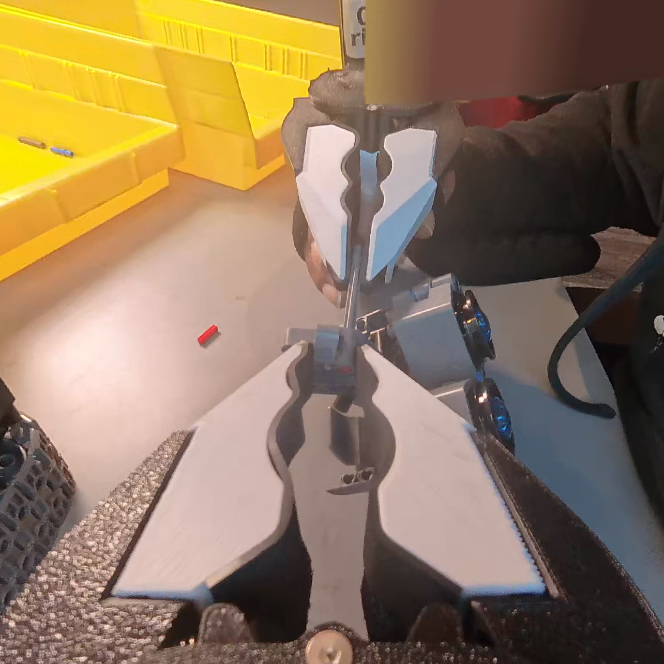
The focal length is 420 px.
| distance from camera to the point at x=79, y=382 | 231 mm |
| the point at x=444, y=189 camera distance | 277 mm |
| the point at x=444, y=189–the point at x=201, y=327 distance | 178 mm |
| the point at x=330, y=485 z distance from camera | 194 mm |
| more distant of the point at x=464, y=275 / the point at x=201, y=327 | The point at x=464, y=275 |
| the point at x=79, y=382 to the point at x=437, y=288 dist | 198 mm |
